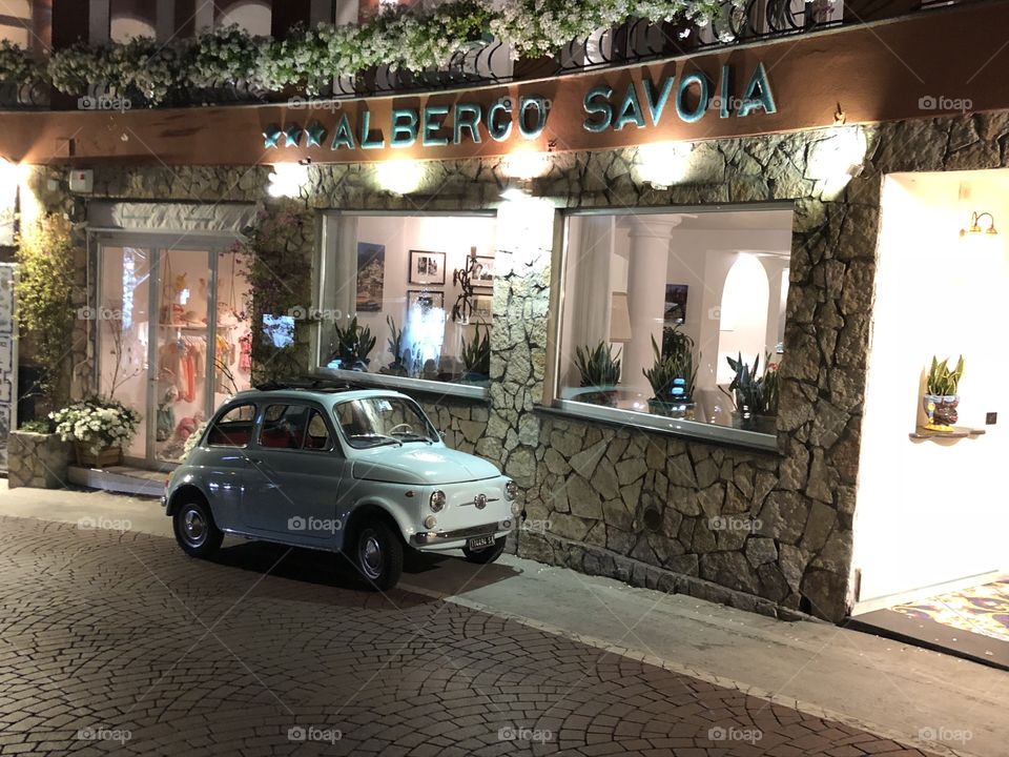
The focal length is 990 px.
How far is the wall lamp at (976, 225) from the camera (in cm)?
868.0
